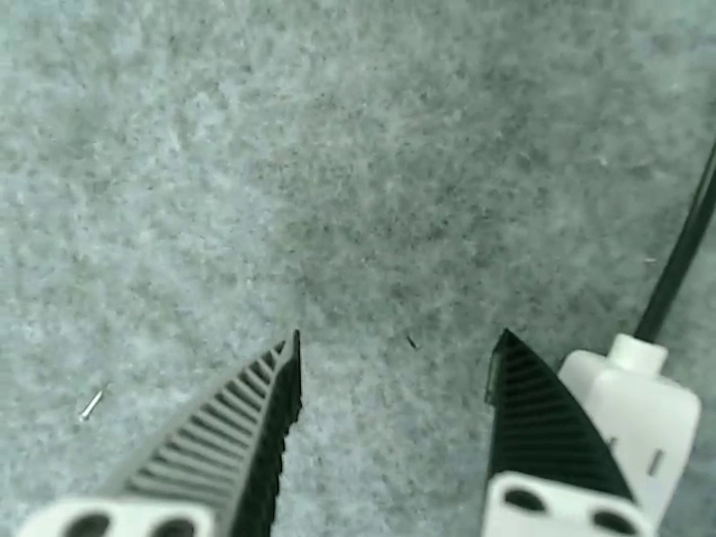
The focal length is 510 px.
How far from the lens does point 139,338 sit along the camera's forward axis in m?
0.117

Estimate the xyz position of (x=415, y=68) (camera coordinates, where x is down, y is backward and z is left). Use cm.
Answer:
(-4.0, -10.4, -1.4)

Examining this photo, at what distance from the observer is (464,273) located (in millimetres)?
113

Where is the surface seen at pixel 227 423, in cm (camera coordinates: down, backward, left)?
(2.8, -8.8, 2.1)

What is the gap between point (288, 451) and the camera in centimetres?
12.3

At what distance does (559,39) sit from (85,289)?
0.374 ft

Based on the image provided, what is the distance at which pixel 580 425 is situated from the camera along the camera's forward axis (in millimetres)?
87

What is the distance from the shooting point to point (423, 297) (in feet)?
0.376

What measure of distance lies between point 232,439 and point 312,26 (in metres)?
0.080

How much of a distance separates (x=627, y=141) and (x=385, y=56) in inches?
2.11

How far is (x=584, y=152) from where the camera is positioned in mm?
108

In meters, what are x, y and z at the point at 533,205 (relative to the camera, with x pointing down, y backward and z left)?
(-0.013, -0.110, -0.040)

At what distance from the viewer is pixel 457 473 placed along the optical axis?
4.92 inches

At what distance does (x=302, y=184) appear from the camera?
4.29 inches

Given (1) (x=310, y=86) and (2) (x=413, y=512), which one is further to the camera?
(2) (x=413, y=512)

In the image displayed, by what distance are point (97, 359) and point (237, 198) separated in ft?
0.165

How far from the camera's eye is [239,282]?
114mm

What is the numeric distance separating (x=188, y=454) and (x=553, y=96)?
0.097m

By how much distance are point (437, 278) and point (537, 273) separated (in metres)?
0.022
